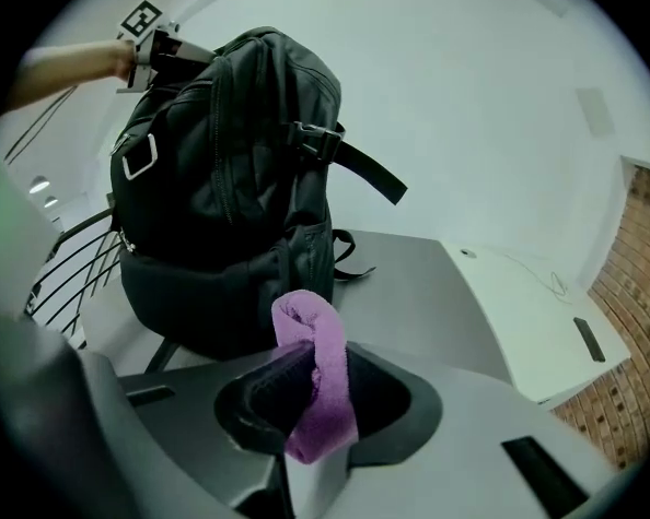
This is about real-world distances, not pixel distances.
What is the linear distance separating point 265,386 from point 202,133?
0.597ft

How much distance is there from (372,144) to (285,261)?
1.816ft

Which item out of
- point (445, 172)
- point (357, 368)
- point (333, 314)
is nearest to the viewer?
point (357, 368)

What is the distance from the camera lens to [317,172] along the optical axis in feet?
0.567

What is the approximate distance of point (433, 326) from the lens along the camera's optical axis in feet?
0.934

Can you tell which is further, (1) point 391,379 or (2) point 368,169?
(2) point 368,169

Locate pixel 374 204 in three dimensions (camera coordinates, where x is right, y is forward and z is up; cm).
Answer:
(18.7, 59.0, 20.8)

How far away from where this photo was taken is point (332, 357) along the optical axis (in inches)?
3.61

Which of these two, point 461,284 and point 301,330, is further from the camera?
point 461,284

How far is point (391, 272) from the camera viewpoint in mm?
433

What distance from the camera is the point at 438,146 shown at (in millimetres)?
423

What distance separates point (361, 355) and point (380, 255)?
45.7 centimetres

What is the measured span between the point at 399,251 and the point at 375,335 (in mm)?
331

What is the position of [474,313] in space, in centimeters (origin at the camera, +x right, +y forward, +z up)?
(34.7, 29.1, -12.4)

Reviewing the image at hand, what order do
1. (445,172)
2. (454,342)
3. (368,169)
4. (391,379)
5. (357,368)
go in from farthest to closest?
(445,172) → (454,342) → (368,169) → (357,368) → (391,379)

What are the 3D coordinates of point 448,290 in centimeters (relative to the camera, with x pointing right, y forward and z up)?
(32.0, 36.3, -7.9)

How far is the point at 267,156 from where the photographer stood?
152mm

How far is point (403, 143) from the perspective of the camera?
1.500 ft

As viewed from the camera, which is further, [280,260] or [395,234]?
[395,234]

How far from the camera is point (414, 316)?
1.024 ft

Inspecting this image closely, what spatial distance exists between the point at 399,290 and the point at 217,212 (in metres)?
0.395

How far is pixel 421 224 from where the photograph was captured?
566mm

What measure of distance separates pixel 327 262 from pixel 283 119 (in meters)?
0.188
